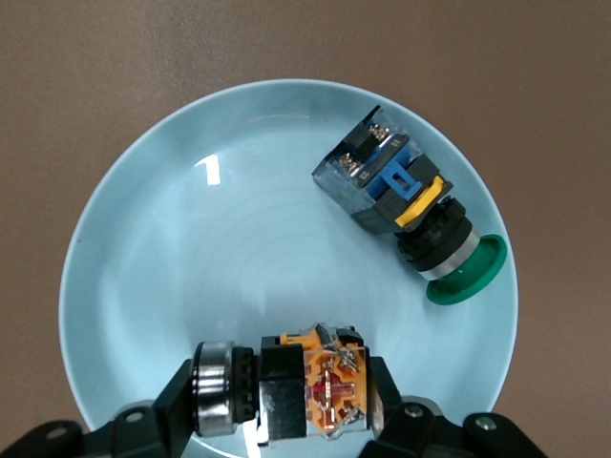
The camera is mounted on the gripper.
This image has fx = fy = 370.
Input: What distance is the orange switch near (311, 388) from the camera at? In inches, please.
Output: approx. 5.5 inches
Input: Looking at this photo, what's the depth of the green-capped switch near (407, 205)? In inches, please.
Output: approx. 5.4 inches
Input: Along the viewing direction, how far away is the light blue plate near (192, 239)? In inches, please.
Output: approx. 6.3 inches
Input: Determine whether the spot at (148, 329) is located at a distance greater than 8 inches from the camera.
Output: no
Input: Distance of the spot at (315, 303) from camera < 8 inches?
Output: yes
Input: Give the 3D distance separating the green-capped switch near (407, 205) and the orange switch near (311, 388). In inches, please.
Output: approx. 3.1 inches
Input: What's the camera's distance to the spot at (366, 330)? In inches, please.
Output: approx. 6.6 inches
